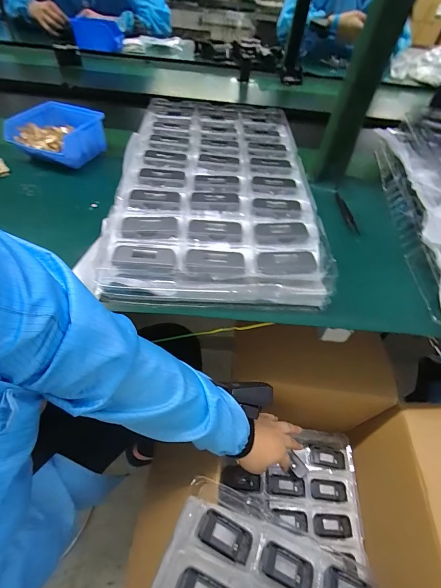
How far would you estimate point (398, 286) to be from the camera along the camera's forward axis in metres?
0.441

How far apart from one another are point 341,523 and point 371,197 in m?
0.623

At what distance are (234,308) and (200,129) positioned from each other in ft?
1.294

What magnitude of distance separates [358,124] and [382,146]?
9.13 inches

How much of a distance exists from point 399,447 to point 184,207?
64.1 centimetres

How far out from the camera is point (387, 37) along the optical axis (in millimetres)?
377

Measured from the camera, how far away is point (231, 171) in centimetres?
49.7

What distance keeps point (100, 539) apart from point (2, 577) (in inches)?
23.42

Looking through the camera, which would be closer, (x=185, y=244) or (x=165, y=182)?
(x=185, y=244)

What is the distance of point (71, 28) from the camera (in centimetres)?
114.1

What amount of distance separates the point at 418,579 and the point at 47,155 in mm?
1000

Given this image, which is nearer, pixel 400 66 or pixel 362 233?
pixel 362 233

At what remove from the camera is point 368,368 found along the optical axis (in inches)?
25.91

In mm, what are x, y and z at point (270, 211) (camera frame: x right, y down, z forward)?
(74, -123, 436)

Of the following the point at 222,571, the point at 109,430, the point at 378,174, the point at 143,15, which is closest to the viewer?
the point at 222,571

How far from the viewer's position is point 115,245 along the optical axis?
1.261 ft

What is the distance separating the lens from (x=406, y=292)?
0.430 meters

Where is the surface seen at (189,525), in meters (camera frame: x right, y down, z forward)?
(-0.040, 0.299, 0.377)

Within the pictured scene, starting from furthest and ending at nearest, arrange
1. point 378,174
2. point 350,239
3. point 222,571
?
point 378,174
point 350,239
point 222,571

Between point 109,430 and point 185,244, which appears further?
point 109,430

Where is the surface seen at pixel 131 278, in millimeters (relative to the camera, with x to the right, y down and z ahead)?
(-110, -19, 362)

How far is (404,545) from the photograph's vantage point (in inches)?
21.56

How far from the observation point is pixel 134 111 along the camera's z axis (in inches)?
30.66
